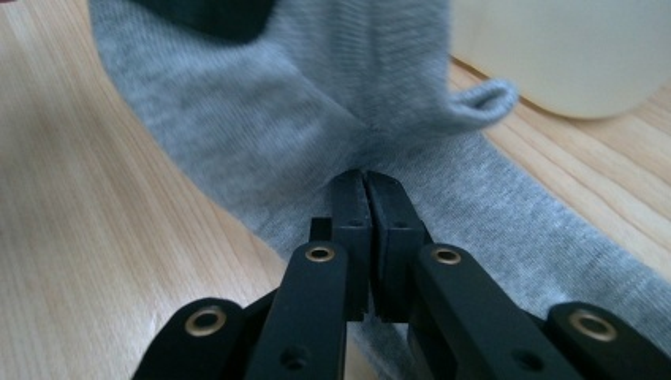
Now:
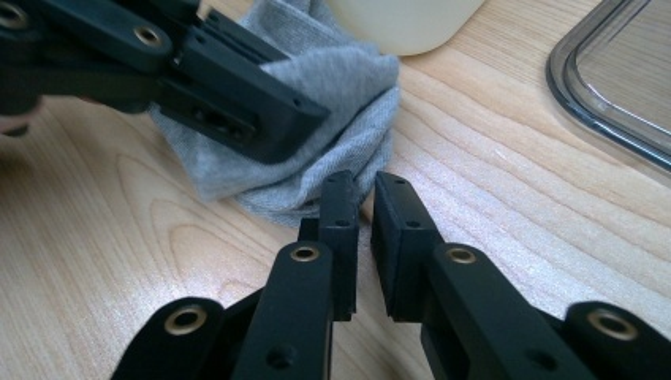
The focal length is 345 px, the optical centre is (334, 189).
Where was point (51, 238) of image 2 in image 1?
[170, 281]
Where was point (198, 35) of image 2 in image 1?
moved
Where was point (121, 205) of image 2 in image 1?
[249, 252]
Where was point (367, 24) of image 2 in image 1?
[552, 82]
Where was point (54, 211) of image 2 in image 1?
[172, 247]
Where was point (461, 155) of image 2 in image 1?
[662, 256]
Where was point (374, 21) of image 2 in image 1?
[564, 80]
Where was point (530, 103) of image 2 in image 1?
out of view
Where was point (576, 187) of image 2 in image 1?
out of view
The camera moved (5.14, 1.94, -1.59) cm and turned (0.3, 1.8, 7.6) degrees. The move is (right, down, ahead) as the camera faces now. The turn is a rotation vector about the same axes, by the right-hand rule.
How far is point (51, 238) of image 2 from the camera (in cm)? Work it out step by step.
In image 1: (170, 281)
Lens distortion: small
Corrected for the turn = (170, 281) rotated by (-0.3, -1.8, -7.6) degrees = (170, 306)
Shift in x = 170 − 51 = 119 px
Pixels from centre = 170 − 334 = -164 px
Depth = (focal length × move right − pixels from centre × move ahead) / shift = (345 × 5.14 − (-164) × (-1.59)) / 119 = (1773.3 − 260.76) / 119 = 1512.54 / 119 = 12.7 cm
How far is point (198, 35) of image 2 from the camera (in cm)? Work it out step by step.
In image 1: it moved, so can't triangulate
Depth by eye ≈ 7.6 cm
